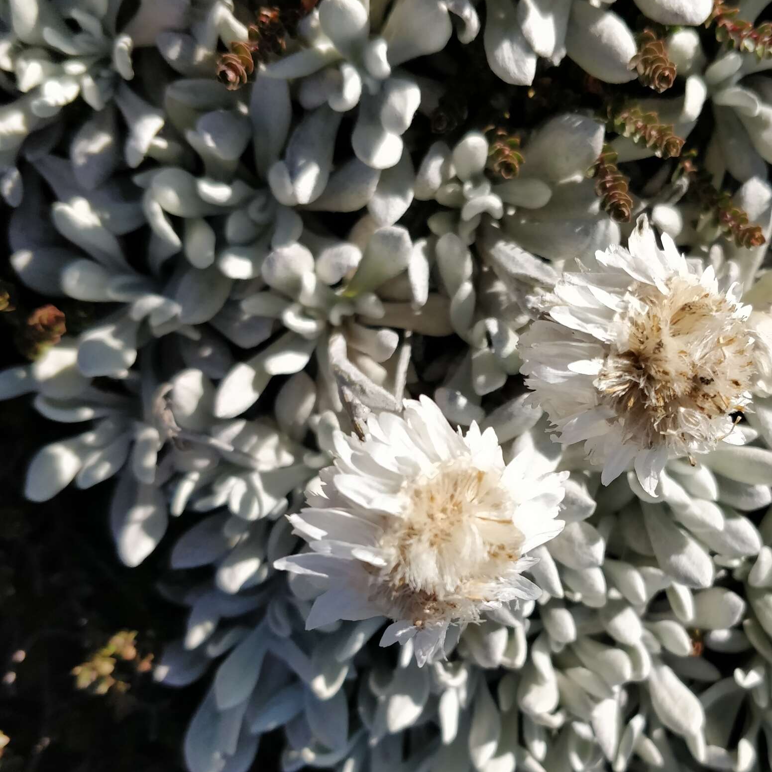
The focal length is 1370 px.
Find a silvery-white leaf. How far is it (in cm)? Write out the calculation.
Pixel: (137, 519)
Endpoints: (136, 566), (139, 483)
Size in the image = √((139 - 136)² + (566 - 483)²) = 83 px
Physical size ≈ 1.1 cm
Distance from the camera = focal length · physical size / size in the image = 1370 · 1.1 / 83 = 18.2 cm
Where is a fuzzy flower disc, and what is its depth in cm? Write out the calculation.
Pixel: (421, 526)
Endpoints: (276, 565), (562, 486)
Size in the image = √((562 - 276)² + (565 - 486)²) = 297 px
Physical size ≈ 3.1 cm
Distance from the camera = focal length · physical size / size in the image = 1370 · 3.1 / 297 = 14.3 cm
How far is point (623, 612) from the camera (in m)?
0.185
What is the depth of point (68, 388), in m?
0.175
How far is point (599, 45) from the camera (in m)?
0.162
